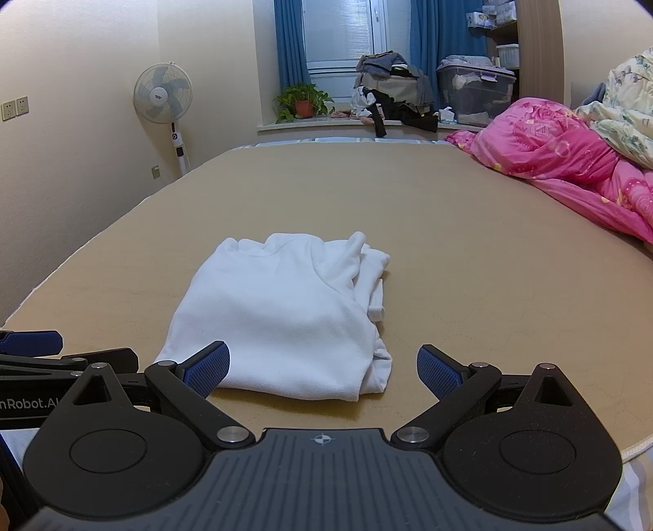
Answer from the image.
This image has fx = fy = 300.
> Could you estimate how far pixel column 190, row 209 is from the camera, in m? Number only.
0.745
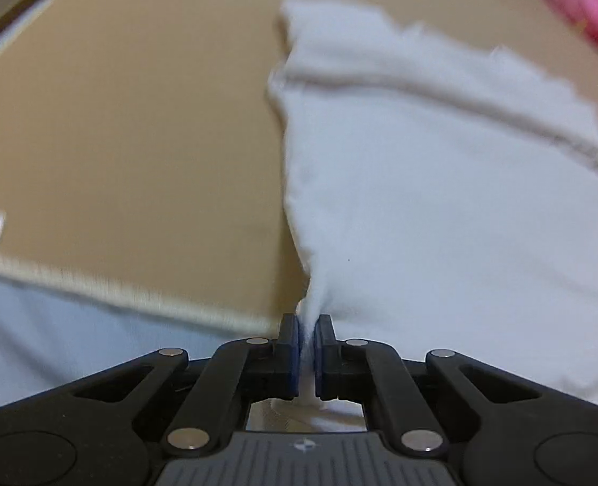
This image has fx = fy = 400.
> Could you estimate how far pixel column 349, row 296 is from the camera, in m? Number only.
0.233
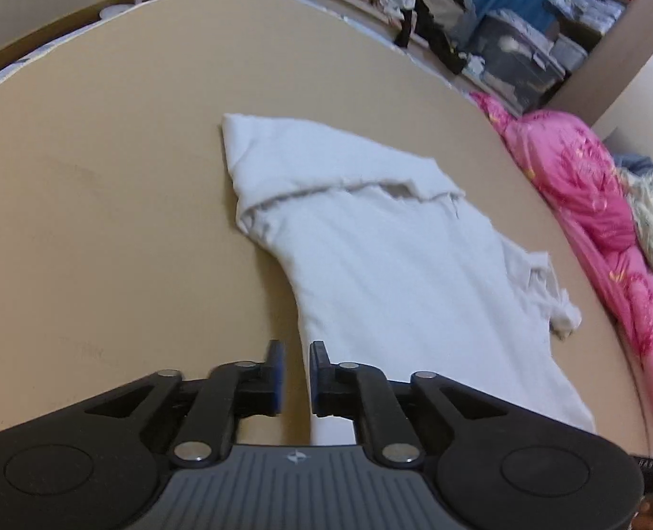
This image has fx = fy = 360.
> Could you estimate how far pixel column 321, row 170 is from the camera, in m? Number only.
0.371
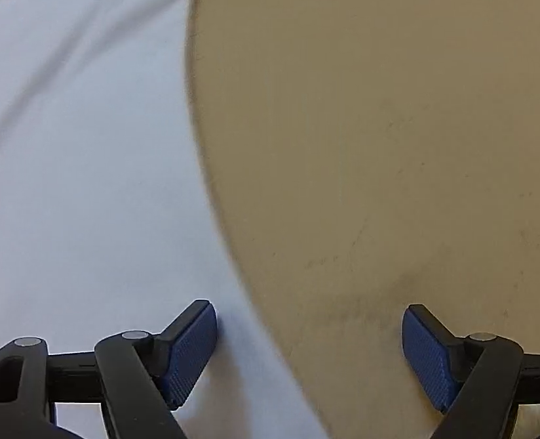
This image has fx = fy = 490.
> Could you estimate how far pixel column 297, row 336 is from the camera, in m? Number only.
0.162
